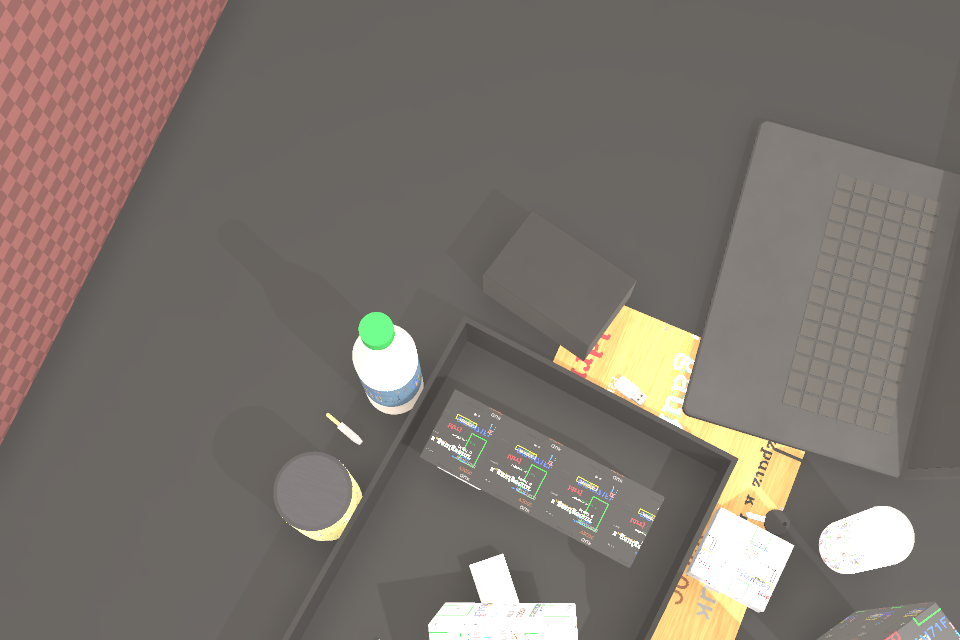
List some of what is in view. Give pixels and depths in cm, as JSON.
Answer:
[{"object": "box", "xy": [542, 478], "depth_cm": 114.2}]

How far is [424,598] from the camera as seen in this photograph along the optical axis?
1212mm

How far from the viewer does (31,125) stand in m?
1.080

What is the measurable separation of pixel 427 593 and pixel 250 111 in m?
0.560

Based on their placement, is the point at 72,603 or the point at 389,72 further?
the point at 389,72

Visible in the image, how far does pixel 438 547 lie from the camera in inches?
48.24

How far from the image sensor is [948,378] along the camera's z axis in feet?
4.007

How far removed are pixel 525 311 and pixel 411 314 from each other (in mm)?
125

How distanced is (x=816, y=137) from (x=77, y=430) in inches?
33.22

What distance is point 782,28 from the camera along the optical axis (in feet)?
4.534

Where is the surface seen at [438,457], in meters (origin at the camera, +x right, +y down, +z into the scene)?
(-0.039, 0.130, 1.159)

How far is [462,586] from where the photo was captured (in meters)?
1.215

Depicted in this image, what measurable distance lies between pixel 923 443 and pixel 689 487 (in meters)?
0.235

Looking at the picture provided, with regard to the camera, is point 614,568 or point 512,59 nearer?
point 614,568

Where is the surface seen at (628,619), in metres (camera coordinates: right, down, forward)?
(0.146, 0.295, 1.206)

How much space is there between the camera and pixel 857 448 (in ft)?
4.074

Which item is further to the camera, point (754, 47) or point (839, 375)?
point (754, 47)

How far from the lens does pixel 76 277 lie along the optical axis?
1.283 meters
